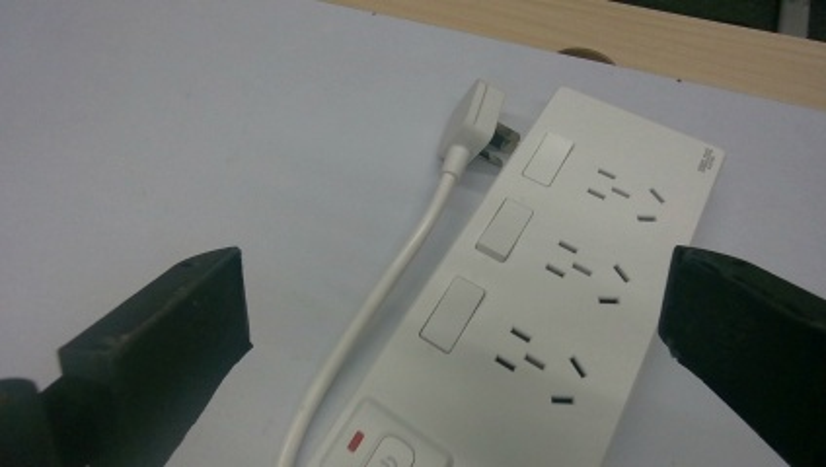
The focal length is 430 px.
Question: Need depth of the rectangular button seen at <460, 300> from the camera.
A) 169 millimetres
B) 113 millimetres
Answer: A

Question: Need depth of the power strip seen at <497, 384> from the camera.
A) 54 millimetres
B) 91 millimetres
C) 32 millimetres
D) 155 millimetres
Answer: D

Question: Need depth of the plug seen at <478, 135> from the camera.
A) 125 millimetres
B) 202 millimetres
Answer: B

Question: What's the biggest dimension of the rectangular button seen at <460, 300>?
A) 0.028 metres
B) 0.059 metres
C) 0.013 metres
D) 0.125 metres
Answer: A

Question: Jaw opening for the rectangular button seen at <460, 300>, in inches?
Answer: 0.5 inches

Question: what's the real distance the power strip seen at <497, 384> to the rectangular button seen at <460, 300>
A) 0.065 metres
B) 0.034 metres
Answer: B

